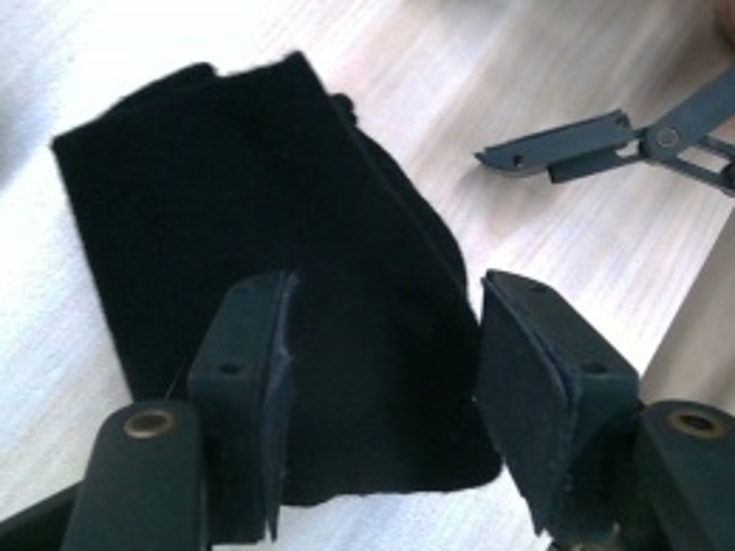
Give the depth of point x=74, y=354 relative to the camera. [centimetres]
Answer: around 14.1 cm
Check whether the distance from the camera to the black folded cloth @ x=278, y=241 exceeds 20 cm.
Answer: no
Along the viewing direction, how far away is point x=614, y=329? [centimetres]
Answer: around 20.6 cm
